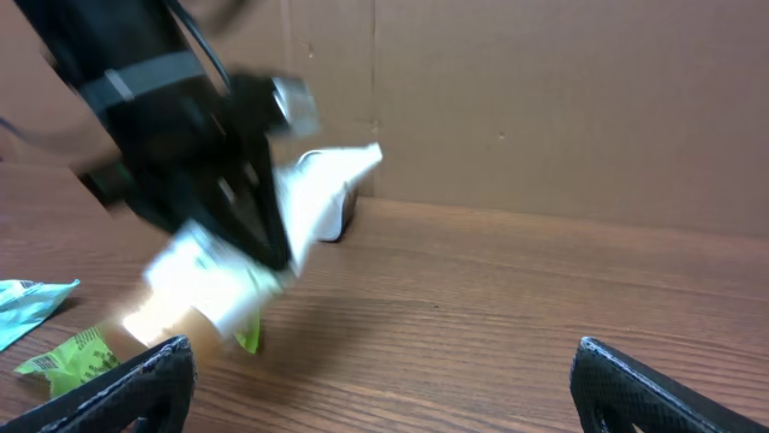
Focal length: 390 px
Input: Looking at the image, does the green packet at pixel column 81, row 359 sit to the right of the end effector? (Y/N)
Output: N
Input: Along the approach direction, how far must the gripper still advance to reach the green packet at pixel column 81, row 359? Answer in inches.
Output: Approximately 5 in.
